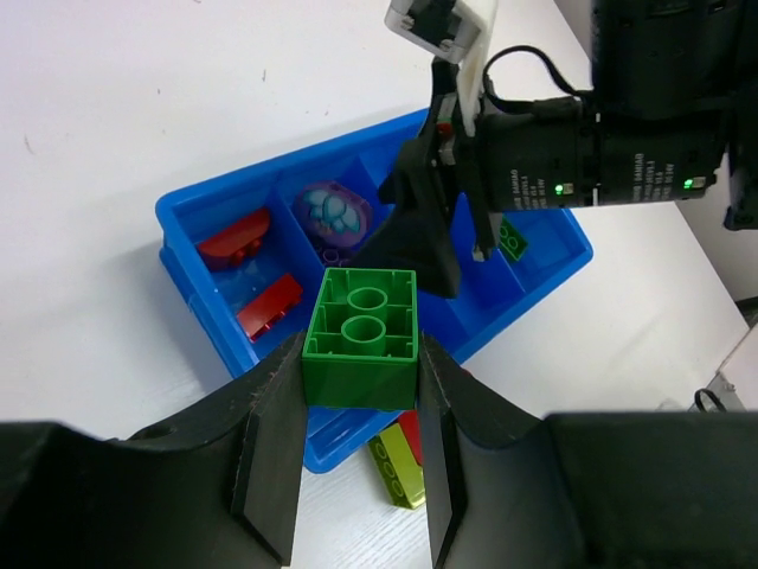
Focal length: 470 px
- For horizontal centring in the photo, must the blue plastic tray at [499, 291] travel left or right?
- left
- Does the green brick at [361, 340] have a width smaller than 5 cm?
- yes
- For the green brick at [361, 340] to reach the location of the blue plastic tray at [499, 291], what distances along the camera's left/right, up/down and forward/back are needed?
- 11.8 cm to the right; 1.1 cm up; 30.8 cm forward
